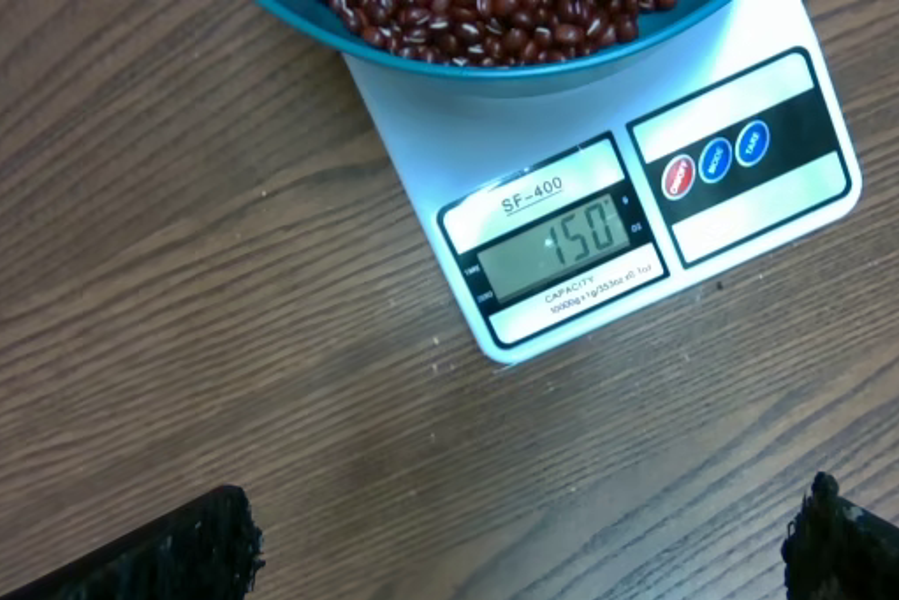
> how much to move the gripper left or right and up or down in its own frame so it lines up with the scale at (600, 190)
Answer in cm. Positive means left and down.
-2.4, -2.3
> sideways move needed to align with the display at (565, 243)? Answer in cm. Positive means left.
-1.1
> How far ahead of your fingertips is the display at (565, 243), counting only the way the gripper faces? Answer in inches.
4.9
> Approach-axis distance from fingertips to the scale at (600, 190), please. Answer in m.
0.132
